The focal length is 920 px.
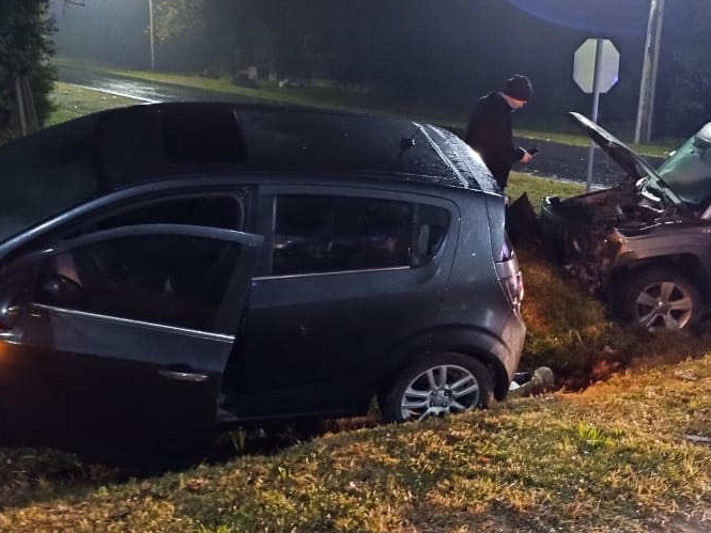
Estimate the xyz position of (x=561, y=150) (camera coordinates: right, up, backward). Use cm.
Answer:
(446, 253, -1946)

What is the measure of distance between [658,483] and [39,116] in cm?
1150

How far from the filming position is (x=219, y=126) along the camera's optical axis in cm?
523

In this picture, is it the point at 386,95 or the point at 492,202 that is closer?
the point at 492,202

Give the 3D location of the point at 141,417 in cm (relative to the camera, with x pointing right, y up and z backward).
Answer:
(-99, -70, -442)

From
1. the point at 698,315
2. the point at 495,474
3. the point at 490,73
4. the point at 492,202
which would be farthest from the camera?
the point at 490,73

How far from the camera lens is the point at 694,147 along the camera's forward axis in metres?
7.63

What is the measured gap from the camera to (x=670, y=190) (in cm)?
721

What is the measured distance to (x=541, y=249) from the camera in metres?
8.07

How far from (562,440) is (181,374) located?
1.89 m

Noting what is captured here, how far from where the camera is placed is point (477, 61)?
97.4 ft

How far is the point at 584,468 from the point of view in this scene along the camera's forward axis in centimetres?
430

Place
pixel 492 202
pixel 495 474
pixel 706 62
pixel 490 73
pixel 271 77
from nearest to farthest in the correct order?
pixel 495 474 → pixel 492 202 → pixel 706 62 → pixel 490 73 → pixel 271 77

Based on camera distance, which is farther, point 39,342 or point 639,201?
point 639,201

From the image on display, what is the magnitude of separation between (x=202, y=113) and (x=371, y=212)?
1.32m

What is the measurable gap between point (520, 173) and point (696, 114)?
11554mm

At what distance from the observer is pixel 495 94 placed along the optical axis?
7.84m

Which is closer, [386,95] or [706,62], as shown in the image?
[706,62]

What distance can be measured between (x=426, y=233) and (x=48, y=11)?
10263mm

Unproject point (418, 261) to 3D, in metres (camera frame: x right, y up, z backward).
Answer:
(0.34, 0.03, -4.93)

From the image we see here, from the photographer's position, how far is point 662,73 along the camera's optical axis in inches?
964

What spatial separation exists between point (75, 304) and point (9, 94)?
28.9 ft

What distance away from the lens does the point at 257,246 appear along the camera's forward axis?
4459 millimetres
